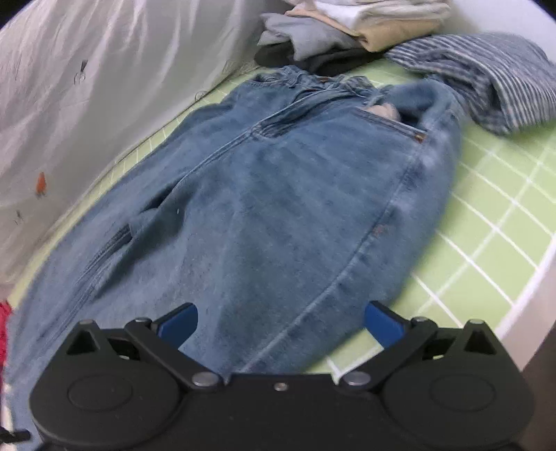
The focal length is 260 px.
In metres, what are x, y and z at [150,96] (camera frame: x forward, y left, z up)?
(0.433, 0.281, 0.303)

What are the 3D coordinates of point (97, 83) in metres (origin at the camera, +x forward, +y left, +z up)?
(0.344, 0.372, 0.313)

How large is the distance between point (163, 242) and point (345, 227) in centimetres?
16.2

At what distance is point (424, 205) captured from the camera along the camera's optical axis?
149mm

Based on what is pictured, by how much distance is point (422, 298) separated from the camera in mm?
131

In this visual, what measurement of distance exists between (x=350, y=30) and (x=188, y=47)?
1.068 ft

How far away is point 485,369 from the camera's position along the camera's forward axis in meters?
0.05

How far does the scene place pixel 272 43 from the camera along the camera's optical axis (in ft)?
1.24

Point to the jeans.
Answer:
(278, 215)

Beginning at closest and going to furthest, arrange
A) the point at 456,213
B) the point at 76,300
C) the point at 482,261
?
the point at 482,261
the point at 456,213
the point at 76,300

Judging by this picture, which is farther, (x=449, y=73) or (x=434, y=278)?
(x=449, y=73)

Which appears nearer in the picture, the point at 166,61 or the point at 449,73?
the point at 449,73

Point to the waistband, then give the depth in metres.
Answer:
(306,82), 0.280 metres

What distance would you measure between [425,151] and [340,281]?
0.359 feet

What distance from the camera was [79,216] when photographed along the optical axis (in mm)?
405

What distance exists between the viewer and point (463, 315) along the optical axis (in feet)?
0.38

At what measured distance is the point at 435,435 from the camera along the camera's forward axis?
3.2cm

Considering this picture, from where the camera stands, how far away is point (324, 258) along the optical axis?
156 millimetres

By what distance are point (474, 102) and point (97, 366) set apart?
0.32 meters

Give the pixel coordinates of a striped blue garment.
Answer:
(485, 80)
